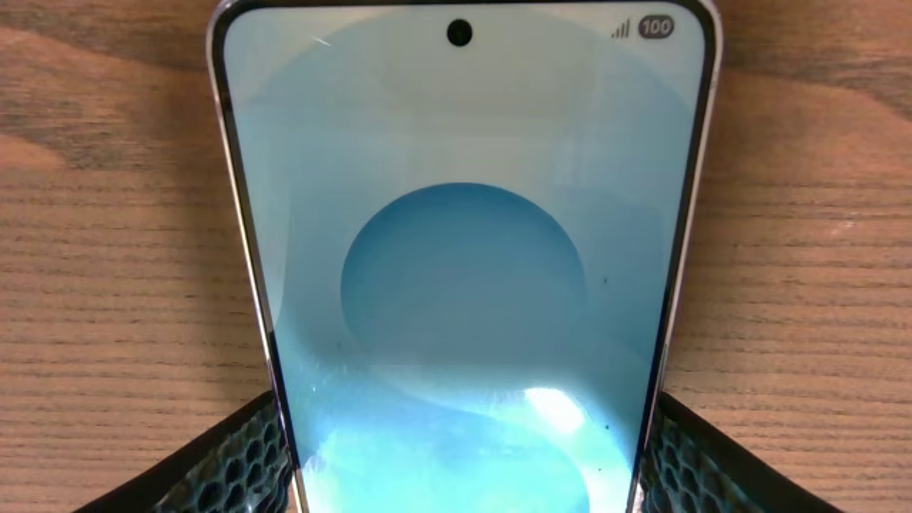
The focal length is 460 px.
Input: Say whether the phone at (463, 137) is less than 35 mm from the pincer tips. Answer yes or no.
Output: no
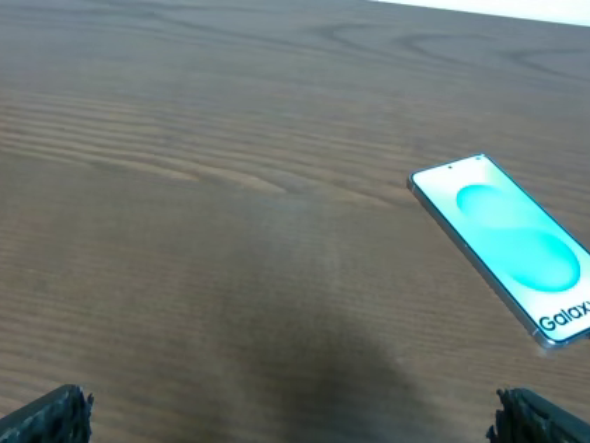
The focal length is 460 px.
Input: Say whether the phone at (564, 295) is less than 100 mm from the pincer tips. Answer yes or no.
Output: no
